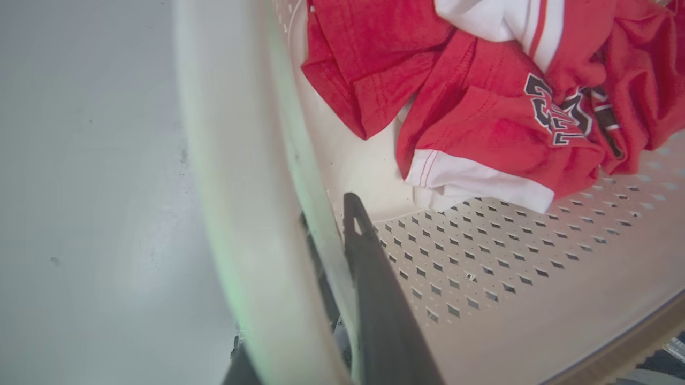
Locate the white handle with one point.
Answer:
[240,187]

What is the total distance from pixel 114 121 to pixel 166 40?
0.129 m

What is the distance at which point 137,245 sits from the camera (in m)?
0.362

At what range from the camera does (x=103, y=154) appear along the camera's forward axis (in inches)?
13.58

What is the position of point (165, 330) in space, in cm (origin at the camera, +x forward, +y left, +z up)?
(39.3, 27.3, -22.6)

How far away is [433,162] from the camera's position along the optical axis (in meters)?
0.224

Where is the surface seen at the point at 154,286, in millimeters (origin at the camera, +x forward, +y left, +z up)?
(374, 274, -150)

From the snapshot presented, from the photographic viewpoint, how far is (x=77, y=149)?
1.115 ft

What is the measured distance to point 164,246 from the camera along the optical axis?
1.198 feet

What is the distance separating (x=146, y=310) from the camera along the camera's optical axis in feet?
1.246

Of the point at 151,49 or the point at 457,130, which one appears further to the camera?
the point at 151,49

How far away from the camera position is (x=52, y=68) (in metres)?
0.310

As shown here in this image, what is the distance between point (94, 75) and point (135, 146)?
100 mm

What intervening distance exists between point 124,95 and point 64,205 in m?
0.169

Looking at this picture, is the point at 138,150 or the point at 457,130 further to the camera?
the point at 138,150

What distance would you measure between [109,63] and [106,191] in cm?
16.8

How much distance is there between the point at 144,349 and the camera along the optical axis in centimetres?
39.4
